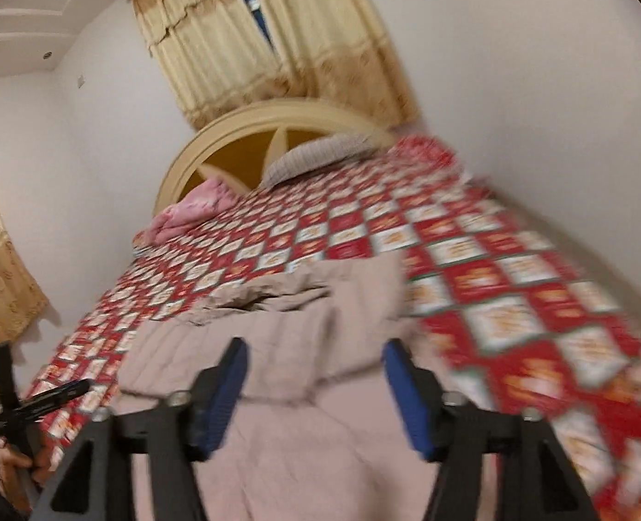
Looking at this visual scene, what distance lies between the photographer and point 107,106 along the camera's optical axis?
4.665 feet

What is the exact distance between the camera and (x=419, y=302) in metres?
0.36

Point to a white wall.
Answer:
(551,118)

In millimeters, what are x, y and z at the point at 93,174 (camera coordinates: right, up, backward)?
(-1792, 708, -1666)

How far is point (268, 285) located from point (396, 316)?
0.824ft

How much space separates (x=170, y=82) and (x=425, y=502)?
6.822 ft

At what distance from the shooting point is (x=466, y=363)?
0.25m

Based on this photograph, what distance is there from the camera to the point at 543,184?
1.14 m

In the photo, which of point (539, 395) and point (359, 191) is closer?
point (539, 395)

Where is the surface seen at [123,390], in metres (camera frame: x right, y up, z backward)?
(-0.315, -0.204, -0.341)

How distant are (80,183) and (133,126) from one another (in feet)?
2.06

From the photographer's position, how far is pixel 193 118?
151.4cm

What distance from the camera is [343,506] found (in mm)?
145

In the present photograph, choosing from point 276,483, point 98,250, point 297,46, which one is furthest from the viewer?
point 98,250

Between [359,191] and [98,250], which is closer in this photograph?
[359,191]

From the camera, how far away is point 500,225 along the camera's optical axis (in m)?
0.48

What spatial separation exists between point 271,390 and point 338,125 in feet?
4.95

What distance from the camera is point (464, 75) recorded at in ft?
4.37
